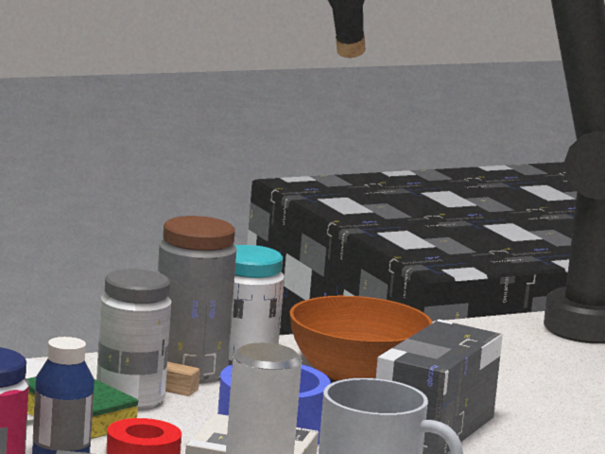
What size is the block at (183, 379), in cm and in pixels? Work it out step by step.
Physical size: about 3.0 cm
Edge pixels: (166, 376), (199, 383)
Apparent size = sqrt((199 - 166)^2 + (383 - 376)^2) = 34 px
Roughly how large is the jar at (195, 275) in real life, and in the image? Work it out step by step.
Physical size: about 13.6 cm
Edge pixels: (189, 365), (200, 215)
Apparent size = sqrt((200 - 189)^2 + (365 - 215)^2) = 150 px
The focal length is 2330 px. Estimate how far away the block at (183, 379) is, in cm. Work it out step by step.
Depth = focal length * physical size / apparent size = 2330 * 3.0 / 34 = 205.6 cm
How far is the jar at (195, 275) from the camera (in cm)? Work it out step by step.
Depth = focal length * physical size / apparent size = 2330 * 13.6 / 150 = 211.3 cm
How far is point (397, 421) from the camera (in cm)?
182.8
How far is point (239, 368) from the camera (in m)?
1.78
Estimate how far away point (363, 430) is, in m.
1.83
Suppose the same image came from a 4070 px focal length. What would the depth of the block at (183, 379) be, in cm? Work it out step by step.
Depth = focal length * physical size / apparent size = 4070 * 3.0 / 34 = 359.1 cm
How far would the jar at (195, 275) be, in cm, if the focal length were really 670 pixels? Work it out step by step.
Depth = focal length * physical size / apparent size = 670 * 13.6 / 150 = 60.7 cm
